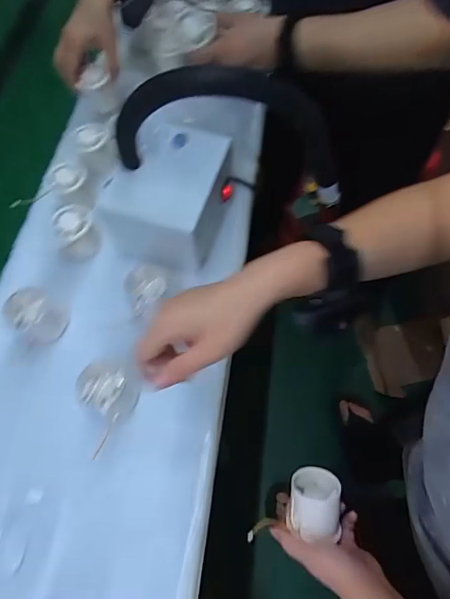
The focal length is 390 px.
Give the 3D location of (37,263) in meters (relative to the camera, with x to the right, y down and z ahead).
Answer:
(-0.246, -0.049, 0.511)

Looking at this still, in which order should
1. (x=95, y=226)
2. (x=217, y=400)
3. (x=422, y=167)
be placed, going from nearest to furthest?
1. (x=217, y=400)
2. (x=95, y=226)
3. (x=422, y=167)

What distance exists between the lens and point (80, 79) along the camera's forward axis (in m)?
0.604

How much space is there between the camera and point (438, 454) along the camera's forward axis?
9.55 inches

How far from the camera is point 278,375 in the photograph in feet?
4.116

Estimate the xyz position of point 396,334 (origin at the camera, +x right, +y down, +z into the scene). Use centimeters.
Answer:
(56.5, 11.0, 130.6)

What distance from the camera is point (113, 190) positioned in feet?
1.784

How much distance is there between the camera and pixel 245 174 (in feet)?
2.123

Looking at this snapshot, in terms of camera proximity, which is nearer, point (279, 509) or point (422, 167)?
point (422, 167)

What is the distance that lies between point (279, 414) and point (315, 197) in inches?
33.14

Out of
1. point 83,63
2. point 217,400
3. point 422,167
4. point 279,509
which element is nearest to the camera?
point 217,400

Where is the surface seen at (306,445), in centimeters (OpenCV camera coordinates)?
(24.3, 43.0, 119.2)

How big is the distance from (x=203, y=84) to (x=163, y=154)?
163 millimetres

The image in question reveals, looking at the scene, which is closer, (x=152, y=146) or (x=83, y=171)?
(x=152, y=146)

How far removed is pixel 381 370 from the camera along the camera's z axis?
1.258 meters

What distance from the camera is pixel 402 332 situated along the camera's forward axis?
1306 millimetres

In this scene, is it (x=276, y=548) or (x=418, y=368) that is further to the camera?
(x=418, y=368)

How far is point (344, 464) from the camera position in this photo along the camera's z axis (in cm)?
117.0

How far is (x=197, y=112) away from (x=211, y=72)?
0.175 m

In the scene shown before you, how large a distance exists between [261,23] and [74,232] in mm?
356

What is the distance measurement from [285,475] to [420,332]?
63.6cm

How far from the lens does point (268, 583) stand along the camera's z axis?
3.373 feet

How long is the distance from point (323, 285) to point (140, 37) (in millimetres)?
703
